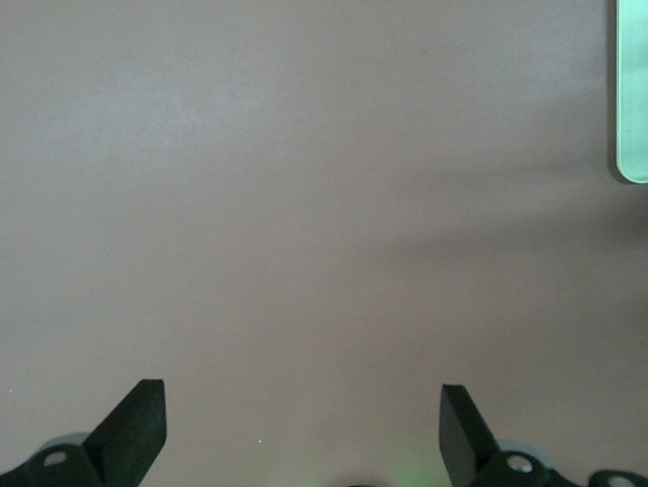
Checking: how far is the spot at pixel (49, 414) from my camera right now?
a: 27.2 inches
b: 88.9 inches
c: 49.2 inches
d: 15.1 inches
a
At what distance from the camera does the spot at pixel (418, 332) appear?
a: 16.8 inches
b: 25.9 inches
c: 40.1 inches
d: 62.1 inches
b
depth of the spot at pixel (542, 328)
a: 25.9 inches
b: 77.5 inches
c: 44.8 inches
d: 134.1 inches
a
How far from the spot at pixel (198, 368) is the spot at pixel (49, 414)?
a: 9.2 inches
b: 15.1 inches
a
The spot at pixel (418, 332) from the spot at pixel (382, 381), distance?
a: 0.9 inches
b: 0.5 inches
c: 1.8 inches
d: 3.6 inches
d
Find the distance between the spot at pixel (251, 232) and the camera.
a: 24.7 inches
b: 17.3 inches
a
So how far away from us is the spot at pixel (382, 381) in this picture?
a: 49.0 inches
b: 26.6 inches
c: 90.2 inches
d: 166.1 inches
b
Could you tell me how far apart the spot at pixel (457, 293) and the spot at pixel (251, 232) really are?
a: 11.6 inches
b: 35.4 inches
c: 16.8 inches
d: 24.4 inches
a
